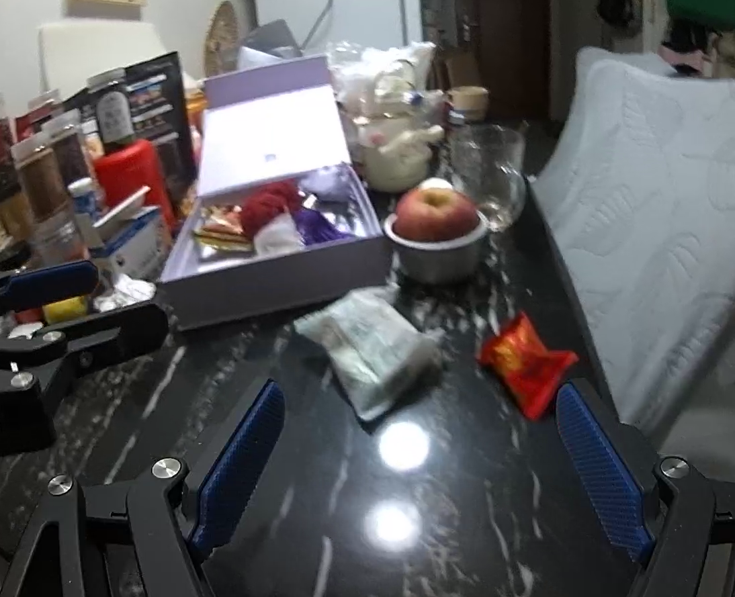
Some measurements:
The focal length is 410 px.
From where this photo was taken, how far away is the spot at column 140, row 242? ~479 millimetres.
From where this photo was taken, how far away is the black marble table at column 430, row 582? ~186 millimetres.
From where this photo was taken, how far away is the spot at column 297, row 93? ~645 millimetres.
From where this photo was taken, how far away is the spot at column 232, row 508? ~83 millimetres.
From where this photo was taken, how far away is the spot at column 123, row 184? ~493 millimetres.
From where this photo was taken, how far away is the spot at column 480, row 48? ~3268 millimetres.
The spot at column 308, row 192 is it farther from camera than the spot at column 684, row 70? Write 1 for yes and 0 for no. 0
What is the direct line distance between the black marble table at column 430, row 582 and the spot at column 480, row 48? ~4086 millimetres.
